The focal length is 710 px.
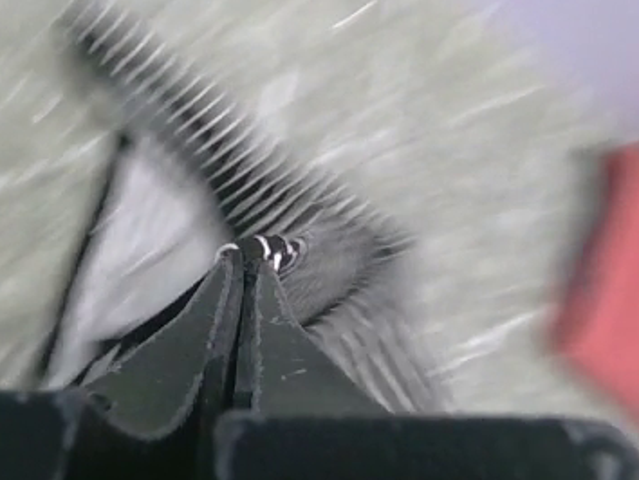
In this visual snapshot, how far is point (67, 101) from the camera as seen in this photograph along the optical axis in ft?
1.360

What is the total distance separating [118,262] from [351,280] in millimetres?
186

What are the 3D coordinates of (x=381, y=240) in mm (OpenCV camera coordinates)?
(48, 0, 561)

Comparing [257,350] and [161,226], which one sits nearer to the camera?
[257,350]

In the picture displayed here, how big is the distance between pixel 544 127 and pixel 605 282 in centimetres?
16.2

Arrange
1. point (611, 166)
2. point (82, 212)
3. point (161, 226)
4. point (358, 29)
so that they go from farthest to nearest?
1. point (611, 166)
2. point (358, 29)
3. point (161, 226)
4. point (82, 212)

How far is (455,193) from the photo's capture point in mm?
628

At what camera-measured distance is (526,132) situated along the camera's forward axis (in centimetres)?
69.8

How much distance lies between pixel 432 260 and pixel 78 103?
32.1 centimetres

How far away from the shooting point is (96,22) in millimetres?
428

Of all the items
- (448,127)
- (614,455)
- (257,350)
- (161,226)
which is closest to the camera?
(614,455)

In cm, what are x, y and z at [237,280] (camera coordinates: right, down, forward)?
(-1.5, 0.7, 12.8)

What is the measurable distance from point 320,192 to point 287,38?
11.8cm

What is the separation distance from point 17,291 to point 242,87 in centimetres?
20.7

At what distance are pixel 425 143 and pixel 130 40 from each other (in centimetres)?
27.2

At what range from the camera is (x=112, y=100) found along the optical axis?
1.420 ft

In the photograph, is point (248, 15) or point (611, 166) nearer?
point (248, 15)

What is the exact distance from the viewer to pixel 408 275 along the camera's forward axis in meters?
0.585

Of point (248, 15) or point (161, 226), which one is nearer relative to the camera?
point (161, 226)

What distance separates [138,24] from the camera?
44.6 cm

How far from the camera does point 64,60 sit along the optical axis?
0.415 metres

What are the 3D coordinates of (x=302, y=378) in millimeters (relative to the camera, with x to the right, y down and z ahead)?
(-2, 17, 86)

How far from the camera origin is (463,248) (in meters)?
0.629
